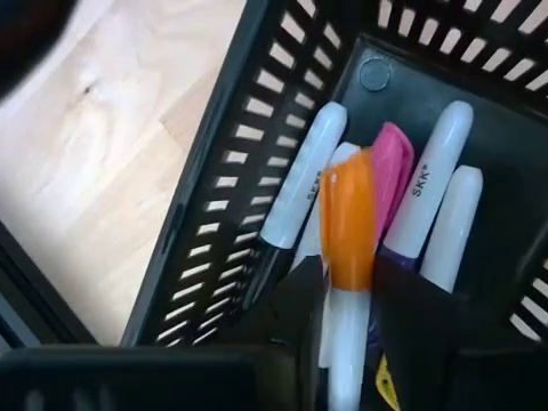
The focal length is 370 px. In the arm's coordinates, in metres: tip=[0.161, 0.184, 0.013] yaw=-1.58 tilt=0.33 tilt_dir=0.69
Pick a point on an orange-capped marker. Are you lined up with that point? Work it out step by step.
Orange-capped marker: pixel (347, 257)
Spot straight below the gripper: (350, 273)
Error right in the picture: about 0.001 m
Error up in the picture: about 0.008 m
Picture right, in the arm's axes = (cos(yaw), sin(yaw)) = (cos(-1.58), sin(-1.58)) = (-0.009, -1.000)
Picture up, in the arm's axes = (-sin(yaw), cos(yaw)) = (1.000, -0.009)
Move = error right * picture right + error up * picture up = 0.001 * (-0.009, -1.000) + 0.008 * (1.000, -0.009) = (0.008, -0.001) m
Goal = tip + move = (0.161, 0.184) + (0.008, -0.001) = (0.169, 0.183) m
Distance to move = sqrt(0.008^2 + (-0.001)^2) = 0.008 m
Lined up (within 0.02 m)? 0.008 < 0.02, so yes
